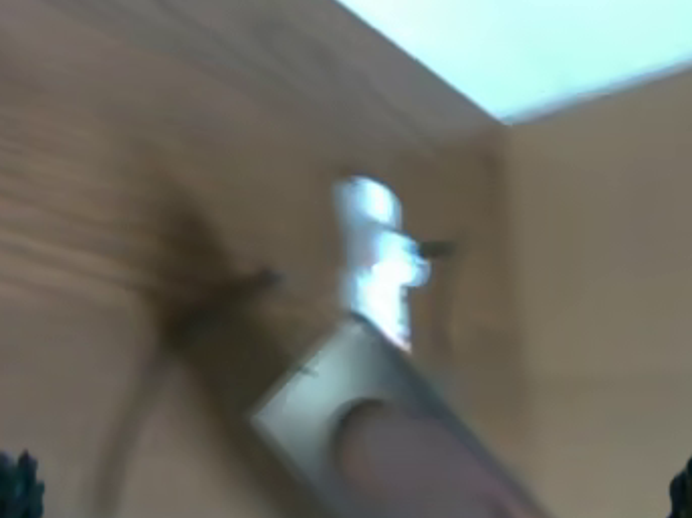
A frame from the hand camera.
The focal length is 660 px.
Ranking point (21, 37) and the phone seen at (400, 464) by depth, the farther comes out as point (21, 37).
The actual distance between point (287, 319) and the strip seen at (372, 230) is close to 12.2cm.
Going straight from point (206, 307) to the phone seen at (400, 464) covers 23.9cm.
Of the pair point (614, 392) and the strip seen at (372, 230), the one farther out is point (614, 392).
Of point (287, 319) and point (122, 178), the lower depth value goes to point (122, 178).
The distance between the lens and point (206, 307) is 48.6cm.
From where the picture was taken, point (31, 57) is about 40.4cm away.
